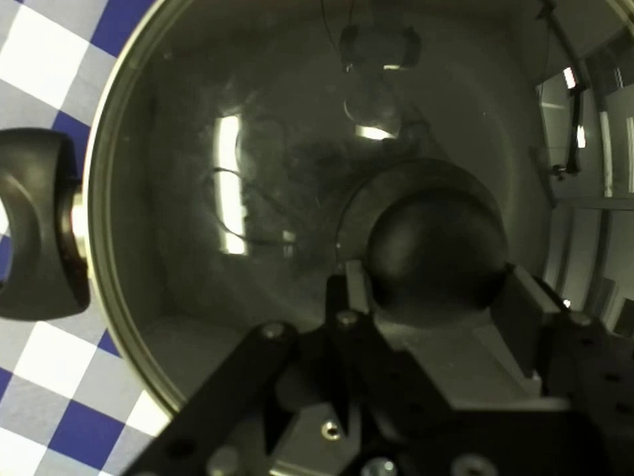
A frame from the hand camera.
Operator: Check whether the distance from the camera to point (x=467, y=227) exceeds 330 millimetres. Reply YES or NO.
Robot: NO
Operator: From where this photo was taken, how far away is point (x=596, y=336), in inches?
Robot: roughly 4.6 inches
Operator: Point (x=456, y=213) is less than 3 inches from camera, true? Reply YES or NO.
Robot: NO
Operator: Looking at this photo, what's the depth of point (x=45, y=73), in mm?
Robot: roughly 291 millimetres
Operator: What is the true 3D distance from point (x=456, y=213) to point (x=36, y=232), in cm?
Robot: roughly 16.6 centimetres
